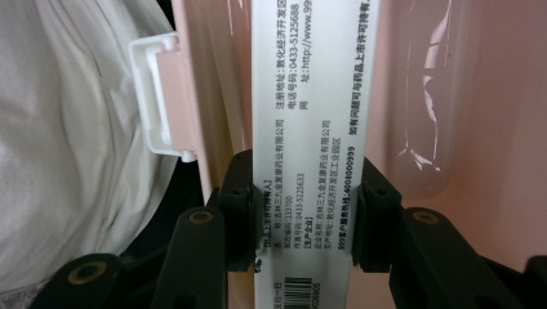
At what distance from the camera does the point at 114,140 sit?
248 mm

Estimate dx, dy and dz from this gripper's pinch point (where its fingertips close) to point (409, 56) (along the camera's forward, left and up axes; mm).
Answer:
(84, -87, 76)

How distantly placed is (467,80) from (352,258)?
18.1 centimetres

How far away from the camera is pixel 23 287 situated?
0.23 metres

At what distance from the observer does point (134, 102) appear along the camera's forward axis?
250 millimetres

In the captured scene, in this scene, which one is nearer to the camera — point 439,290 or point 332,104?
point 439,290

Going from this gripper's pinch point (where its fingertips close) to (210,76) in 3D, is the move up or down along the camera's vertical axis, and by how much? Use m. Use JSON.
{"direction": "up", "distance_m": 0.036}

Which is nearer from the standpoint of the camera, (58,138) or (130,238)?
(58,138)

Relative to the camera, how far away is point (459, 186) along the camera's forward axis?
0.21 metres

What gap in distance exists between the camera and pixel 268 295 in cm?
9.1

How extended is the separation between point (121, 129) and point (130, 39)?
0.08 metres

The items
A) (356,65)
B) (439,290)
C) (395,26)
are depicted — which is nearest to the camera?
(439,290)

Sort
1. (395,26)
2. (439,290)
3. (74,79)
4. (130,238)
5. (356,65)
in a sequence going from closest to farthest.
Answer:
(439,290), (356,65), (395,26), (74,79), (130,238)

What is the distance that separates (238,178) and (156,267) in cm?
3.1

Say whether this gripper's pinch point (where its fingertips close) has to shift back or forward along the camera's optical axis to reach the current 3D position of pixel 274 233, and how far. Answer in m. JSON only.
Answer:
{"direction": "back", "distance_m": 0.028}

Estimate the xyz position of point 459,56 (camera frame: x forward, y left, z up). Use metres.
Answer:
(0.193, -0.130, 0.068)

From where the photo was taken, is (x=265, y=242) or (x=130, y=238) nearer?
(x=265, y=242)

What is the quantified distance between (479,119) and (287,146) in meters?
0.19

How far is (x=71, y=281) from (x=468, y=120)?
244mm

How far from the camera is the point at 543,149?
13.9 cm

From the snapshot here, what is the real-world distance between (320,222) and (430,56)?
17.2cm

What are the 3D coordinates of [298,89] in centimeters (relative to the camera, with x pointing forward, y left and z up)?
(7.3, -0.7, 1.7)

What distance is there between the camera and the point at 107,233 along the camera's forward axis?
28.5cm

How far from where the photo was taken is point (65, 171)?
21.4 centimetres

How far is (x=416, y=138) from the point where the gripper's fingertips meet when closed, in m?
0.14

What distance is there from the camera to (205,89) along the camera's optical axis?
3.84 inches

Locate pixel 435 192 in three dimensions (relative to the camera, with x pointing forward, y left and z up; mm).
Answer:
(224, -131, -31)
